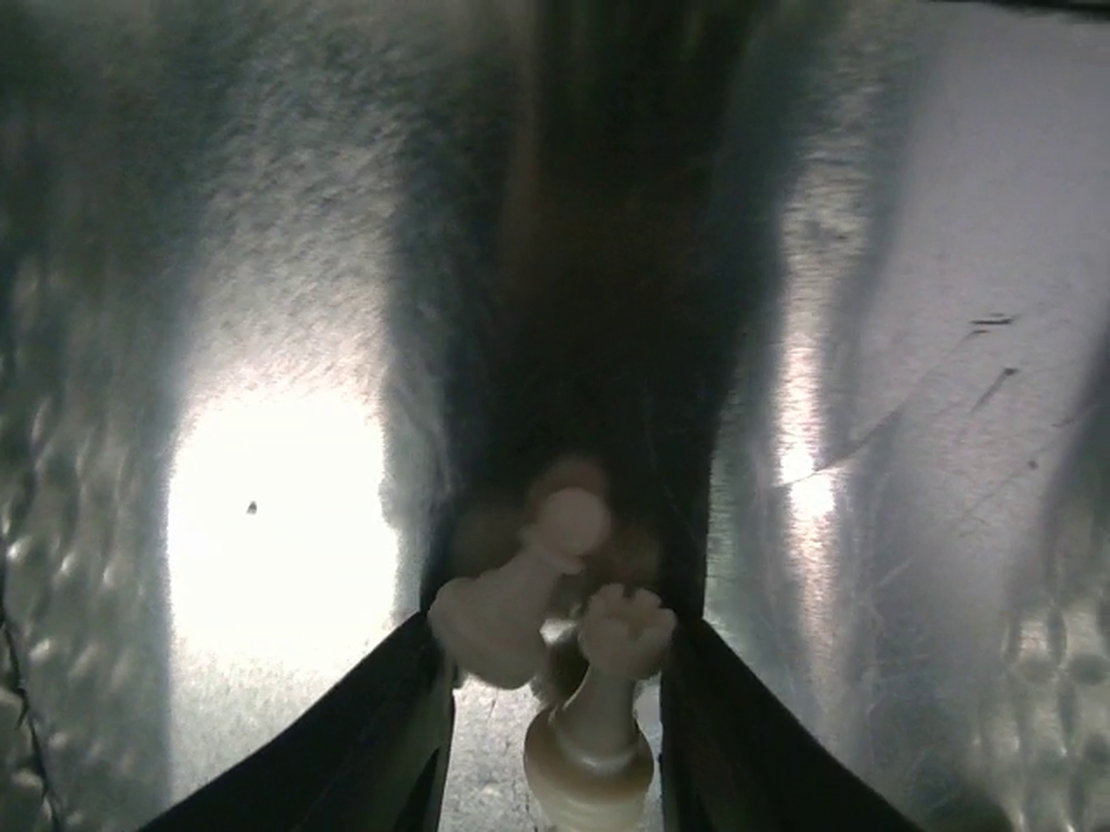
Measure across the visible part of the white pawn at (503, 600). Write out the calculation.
Physical span ≈ 2.5 cm
Edge pixels: (467, 672), (560, 491)
Span in pixels = √((560 − 467)² + (672 − 491)²) = 203 px
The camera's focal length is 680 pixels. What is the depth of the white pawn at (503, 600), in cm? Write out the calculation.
Depth = focal length × physical span / span in pixels = 680 × 2.5 / 203 = 8.4 cm
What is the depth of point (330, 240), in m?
0.075
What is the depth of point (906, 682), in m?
0.096
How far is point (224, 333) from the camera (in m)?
0.080
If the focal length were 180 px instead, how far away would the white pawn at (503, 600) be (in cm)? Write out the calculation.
Depth = focal length × physical span / span in pixels = 180 × 2.5 / 203 = 2.2 cm
